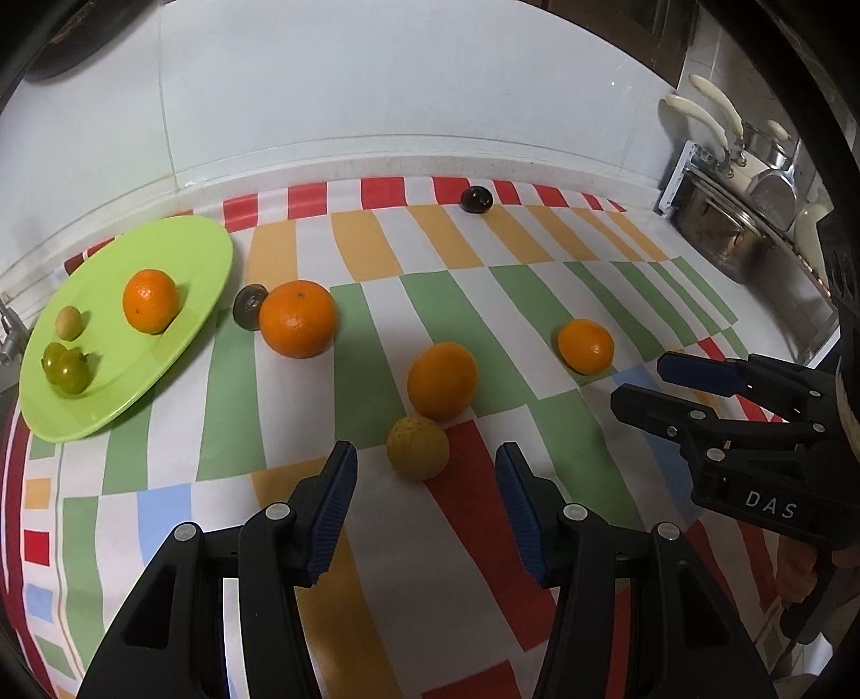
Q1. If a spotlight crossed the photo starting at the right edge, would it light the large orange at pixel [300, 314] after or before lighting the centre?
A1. after

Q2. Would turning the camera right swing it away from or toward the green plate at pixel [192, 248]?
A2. away from

